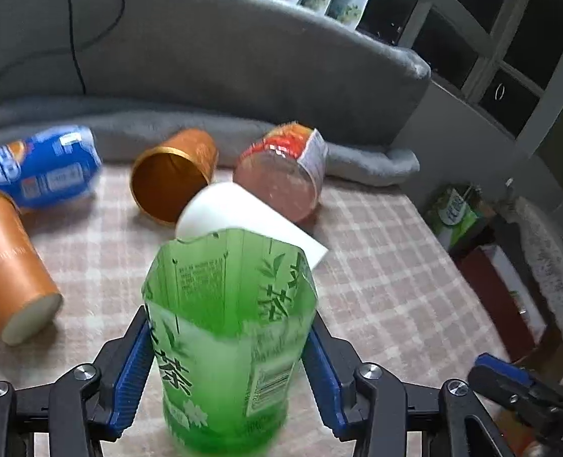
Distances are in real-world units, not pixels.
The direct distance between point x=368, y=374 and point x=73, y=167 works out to 24.1 cm.
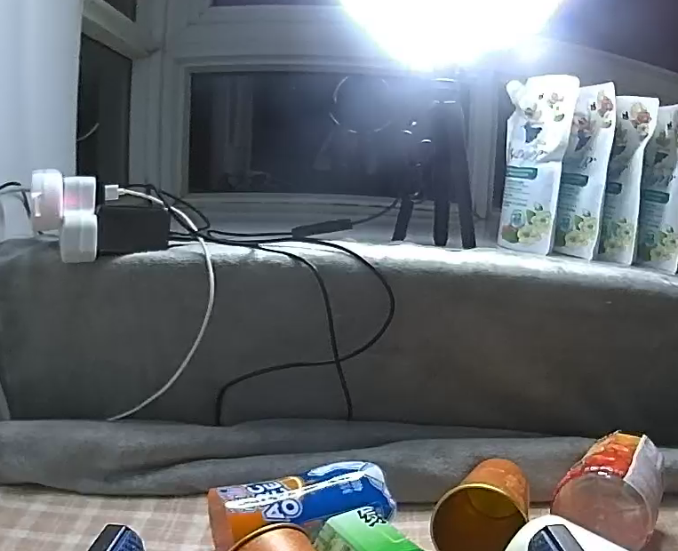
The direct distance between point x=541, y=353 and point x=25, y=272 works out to 47.6 cm.
